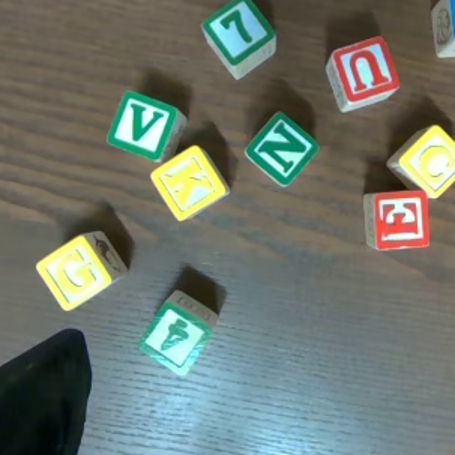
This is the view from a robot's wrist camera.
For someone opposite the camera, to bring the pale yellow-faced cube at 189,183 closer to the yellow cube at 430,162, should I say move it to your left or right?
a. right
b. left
b
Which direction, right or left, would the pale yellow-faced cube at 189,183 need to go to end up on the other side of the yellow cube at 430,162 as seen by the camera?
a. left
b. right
b
